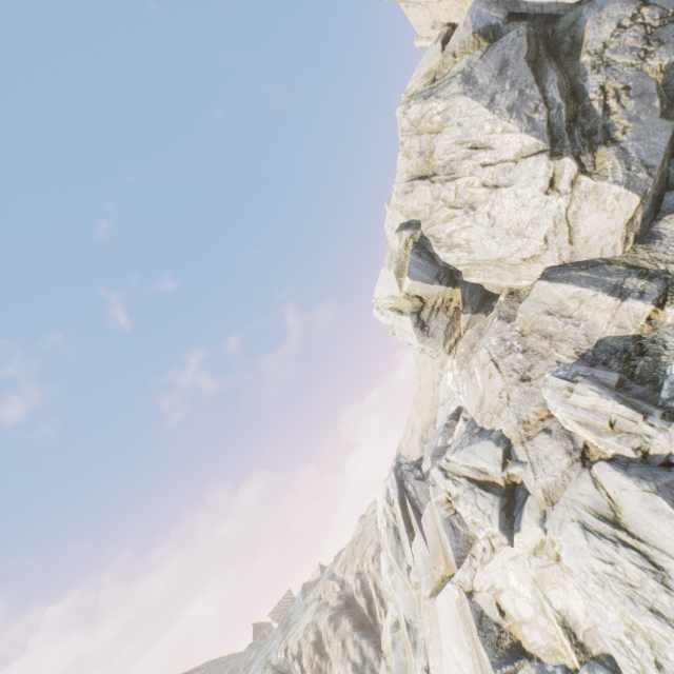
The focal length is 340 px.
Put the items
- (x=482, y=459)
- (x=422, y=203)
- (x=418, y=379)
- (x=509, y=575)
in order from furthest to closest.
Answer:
(x=418, y=379)
(x=422, y=203)
(x=482, y=459)
(x=509, y=575)

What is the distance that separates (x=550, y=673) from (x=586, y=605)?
336 cm

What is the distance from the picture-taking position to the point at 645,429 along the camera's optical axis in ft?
35.7

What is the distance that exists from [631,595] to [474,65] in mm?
22726

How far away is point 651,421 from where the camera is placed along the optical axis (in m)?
10.8

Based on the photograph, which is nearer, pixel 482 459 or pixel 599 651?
pixel 599 651

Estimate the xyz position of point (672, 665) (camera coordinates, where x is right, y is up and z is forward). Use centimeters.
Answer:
(804, -786, 808)

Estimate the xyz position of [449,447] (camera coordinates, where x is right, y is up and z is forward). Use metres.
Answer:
(7.11, -6.98, 21.38)

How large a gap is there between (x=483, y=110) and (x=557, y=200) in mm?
5841

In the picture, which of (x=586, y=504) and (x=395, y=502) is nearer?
(x=586, y=504)

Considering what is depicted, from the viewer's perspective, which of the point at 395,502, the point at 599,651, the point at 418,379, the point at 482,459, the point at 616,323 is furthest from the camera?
the point at 418,379

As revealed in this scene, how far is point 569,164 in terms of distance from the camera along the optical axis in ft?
46.4

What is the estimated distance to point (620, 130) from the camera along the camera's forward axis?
13812 mm

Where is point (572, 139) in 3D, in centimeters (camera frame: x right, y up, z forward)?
(1030, 864, 1475)

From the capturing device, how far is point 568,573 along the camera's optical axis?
11.4 metres

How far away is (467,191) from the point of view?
725 inches

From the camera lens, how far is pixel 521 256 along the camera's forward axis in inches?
682

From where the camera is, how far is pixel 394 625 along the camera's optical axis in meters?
22.1

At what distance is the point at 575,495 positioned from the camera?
12492 millimetres

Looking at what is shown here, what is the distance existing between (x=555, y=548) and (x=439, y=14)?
94.6ft

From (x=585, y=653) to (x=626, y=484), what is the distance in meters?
5.79

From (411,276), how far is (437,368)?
35.2 meters

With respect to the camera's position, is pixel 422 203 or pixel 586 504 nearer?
pixel 586 504
